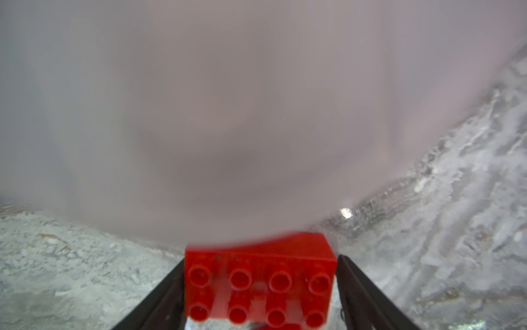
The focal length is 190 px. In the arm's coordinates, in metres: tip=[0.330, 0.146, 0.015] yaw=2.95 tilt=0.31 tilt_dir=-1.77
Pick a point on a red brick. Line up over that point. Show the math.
Red brick: at (258, 274)
Going straight down, the gripper lands at: (265, 267)
Offset right in the picture: about -0.003 m
Offset up in the picture: about 0.011 m, after correcting for the viewing angle (in raw pixels, the point is below the landing spot)
Picture right, in the arm's axes = (cos(yaw), sin(yaw)) = (cos(2.95), sin(2.95)) = (-0.982, 0.190)
Picture up, in the arm's axes = (-sin(yaw), cos(yaw)) = (-0.190, -0.982)
Move = offset right * picture right + offset up * picture up = -0.003 * (-0.982, 0.190) + 0.011 * (-0.190, -0.982) = (0.001, -0.011) m
Goal = tip + move = (0.330, 0.146) + (0.001, -0.011) = (0.331, 0.135) m
Length of the move = sqrt(0.001^2 + (-0.011)^2) = 0.011 m
Lined up before moving (within 0.02 m)? 0.011 < 0.02, so yes
